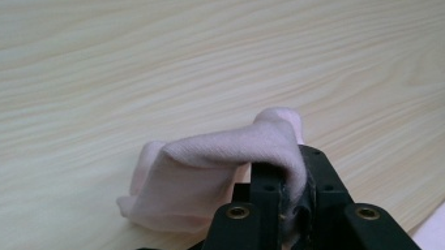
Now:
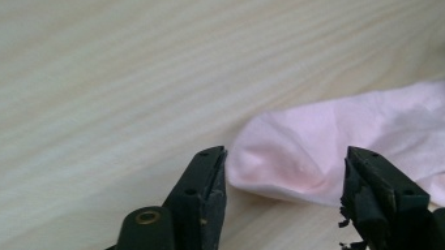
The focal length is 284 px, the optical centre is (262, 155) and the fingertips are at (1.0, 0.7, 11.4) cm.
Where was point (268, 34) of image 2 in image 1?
[293, 43]
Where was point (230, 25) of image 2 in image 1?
[264, 34]
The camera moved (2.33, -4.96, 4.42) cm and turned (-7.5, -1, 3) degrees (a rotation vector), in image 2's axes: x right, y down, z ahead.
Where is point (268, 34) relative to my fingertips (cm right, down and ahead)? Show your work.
In image 1: (293, 43)
Lens distortion: small
Without the rotation = (293, 43) rotated by (7.5, 1, -3) degrees = (293, -5)
Disparity in y = -5 − 34 = -39 px
Pixels from centre = -5 − 155 = -160 px
Depth = (focal length × move down − pixels from centre × move ahead) ÷ disparity = (284 × (-4.96) − (-160) × 4.42) ÷ (-39) = (-1408.64 − (-707.2)) ÷ (-39) = -701.44 ÷ (-39) = 18.0 cm
Right of the camera = (x − centre x) × depth ÷ focal length = (268 − 262) × 18.0 ÷ 284 = 0.4 cm
Down from the camera = (y − centre y) × depth ÷ focal length = (34 − 155) × 18.0 ÷ 284 = -7.7 cm
Offset = (right, down, depth) − fingertips = (0.4, -7.7, 18.0) − (1.0, 0.7, 11.4) = (-0.6, -8.4, 6.6) cm
Would the fingertips close on that exact spot? no
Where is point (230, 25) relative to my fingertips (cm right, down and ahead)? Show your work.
In image 1: (264, 34)
Lens distortion: small
Without the rotation = (264, 34) rotated by (7.5, 1, -3) degrees = (261, -13)
Disparity in y = -13 − 25 = -38 px
Pixels from centre = -13 − 155 = -168 px
Depth = (focal length × move down − pixels from centre × move ahead) ÷ disparity = (284 × (-4.96) − (-168) × 4.42) ÷ (-38) = (-1408.64 − (-742.56)) ÷ (-38) = -666.08 ÷ (-38) = 17.5 cm
Right of the camera = (x − centre x) × depth ÷ focal length = (230 − 262) × 17.5 ÷ 284 = -2.0 cm
Down from the camera = (y − centre y) × depth ÷ focal length = (25 − 155) × 17.5 ÷ 284 = -8.0 cm
Offset = (right, down, depth) − fingertips = (-2.0, -8.0, 17.5) − (1.0, 0.7, 11.4) = (-3.0, -8.7, 6.1) cm
Would the fingertips close on that exact spot? no
